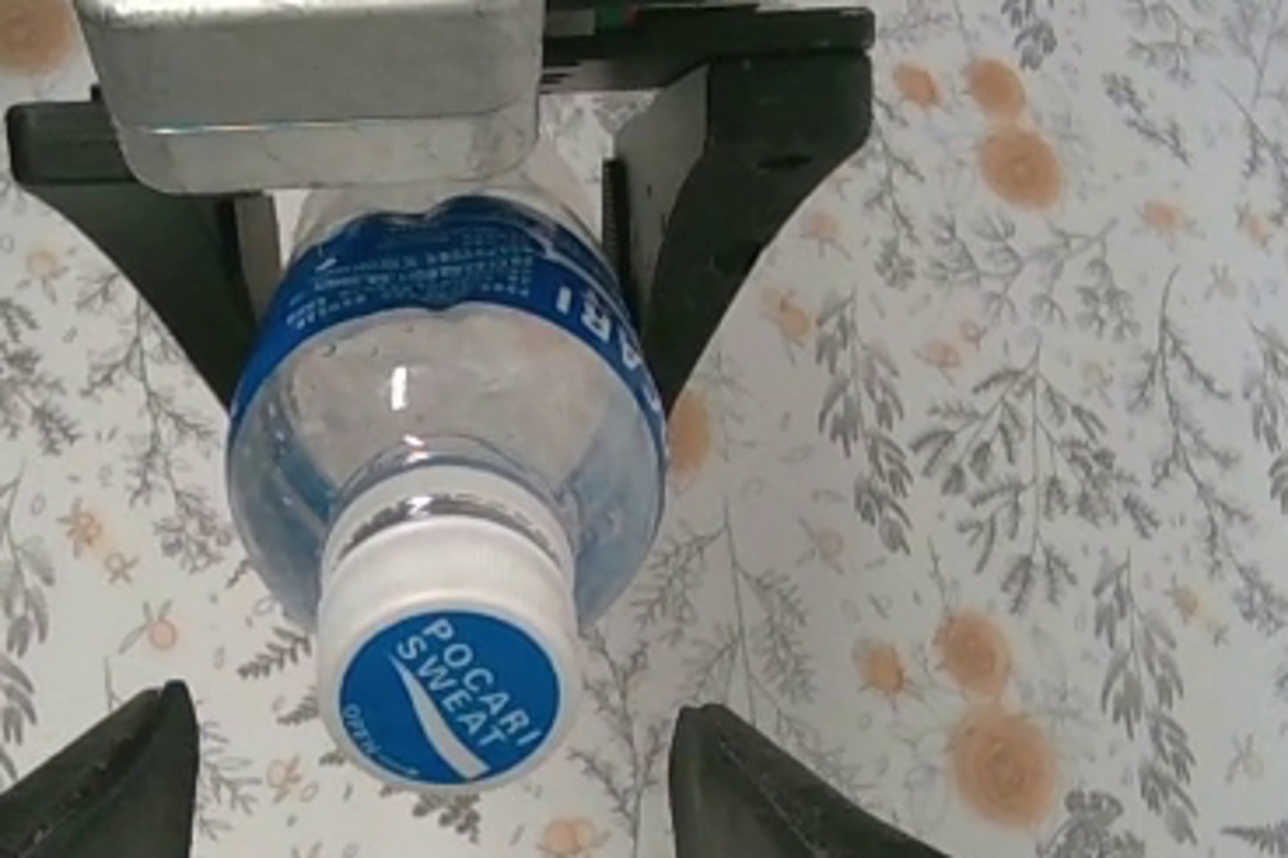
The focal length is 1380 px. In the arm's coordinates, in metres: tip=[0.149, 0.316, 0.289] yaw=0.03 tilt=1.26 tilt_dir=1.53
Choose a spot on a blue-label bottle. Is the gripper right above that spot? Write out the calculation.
Blue-label bottle: at (442, 404)
Going straight down, the gripper lands at: (426, 738)
Offset right in the image ≈ 0.003 m
Offset up in the image ≈ 0.046 m
Image right, in the arm's axes = (cos(yaw), sin(yaw)) = (cos(0.03), sin(0.03)) = (1.000, 0.030)
Image up, in the arm's axes = (-sin(yaw), cos(yaw)) = (-0.030, 1.000)
Move = offset right × image right + offset up × image up = 0.003 × (1.000, 0.030) + 0.046 × (-0.030, 1.000) = (0.002, 0.046) m
Target = tip + move = (0.149, 0.316) + (0.002, 0.046) = (0.151, 0.362) m
Distance to move = √(0.002² + 0.046²) = 0.046 m
Lined up (within 0.02 m)? 0.046 ≥ 0.02, so no
